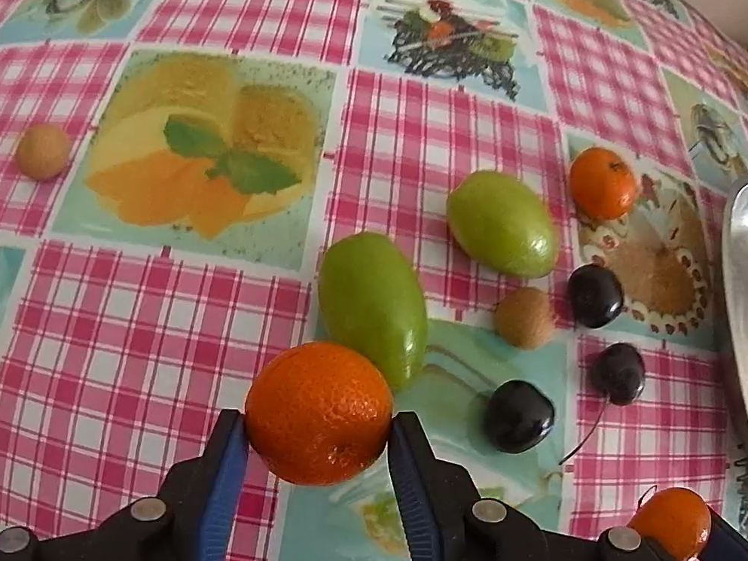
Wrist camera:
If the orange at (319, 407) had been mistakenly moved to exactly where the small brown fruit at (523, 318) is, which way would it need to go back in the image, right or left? left
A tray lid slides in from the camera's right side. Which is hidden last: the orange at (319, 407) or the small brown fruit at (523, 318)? the orange
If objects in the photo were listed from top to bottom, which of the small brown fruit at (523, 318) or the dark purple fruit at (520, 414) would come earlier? the small brown fruit
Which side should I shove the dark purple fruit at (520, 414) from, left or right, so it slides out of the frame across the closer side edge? left
